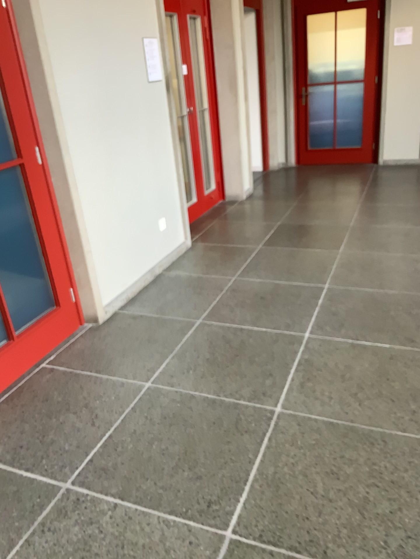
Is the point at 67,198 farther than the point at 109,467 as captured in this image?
Yes

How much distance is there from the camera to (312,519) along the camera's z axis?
1.65 meters

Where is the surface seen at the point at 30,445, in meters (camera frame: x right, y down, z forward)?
(-0.81, 0.75, 2.11)

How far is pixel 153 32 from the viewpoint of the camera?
3545 mm

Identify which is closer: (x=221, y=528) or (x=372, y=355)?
(x=221, y=528)

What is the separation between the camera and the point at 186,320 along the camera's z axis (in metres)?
3.06

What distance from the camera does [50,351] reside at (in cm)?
280

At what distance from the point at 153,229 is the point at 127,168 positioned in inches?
23.0

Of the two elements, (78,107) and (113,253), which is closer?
(78,107)

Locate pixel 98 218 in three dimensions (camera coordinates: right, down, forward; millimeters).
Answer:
(-736, -390, 3076)

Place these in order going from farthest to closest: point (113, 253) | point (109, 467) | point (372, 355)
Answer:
point (113, 253), point (372, 355), point (109, 467)

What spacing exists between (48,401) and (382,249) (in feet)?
9.24

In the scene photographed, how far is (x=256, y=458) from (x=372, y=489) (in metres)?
0.46

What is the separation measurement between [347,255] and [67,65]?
2.45m

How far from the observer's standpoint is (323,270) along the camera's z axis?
357 cm

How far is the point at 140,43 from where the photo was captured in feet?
11.1

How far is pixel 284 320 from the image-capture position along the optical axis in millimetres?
2939

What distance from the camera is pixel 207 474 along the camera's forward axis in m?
1.88

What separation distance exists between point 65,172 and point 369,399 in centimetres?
206

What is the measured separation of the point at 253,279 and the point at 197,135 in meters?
2.11

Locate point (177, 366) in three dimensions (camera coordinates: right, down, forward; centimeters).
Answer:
(-19, 49, 259)

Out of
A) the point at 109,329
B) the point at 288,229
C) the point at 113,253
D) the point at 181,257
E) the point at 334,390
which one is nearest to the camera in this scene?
the point at 334,390

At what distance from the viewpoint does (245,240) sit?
14.2ft
